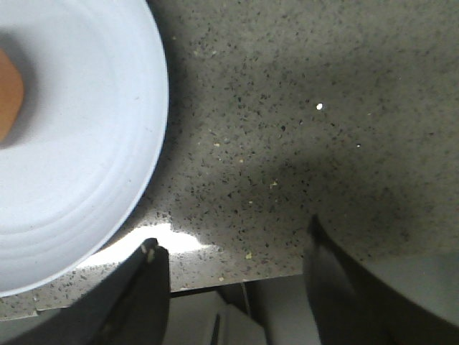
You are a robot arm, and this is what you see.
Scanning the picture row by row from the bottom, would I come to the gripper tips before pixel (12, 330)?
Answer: No.
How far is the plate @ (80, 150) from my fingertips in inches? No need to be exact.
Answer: About 6 inches.
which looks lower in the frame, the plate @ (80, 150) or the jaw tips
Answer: The jaw tips.
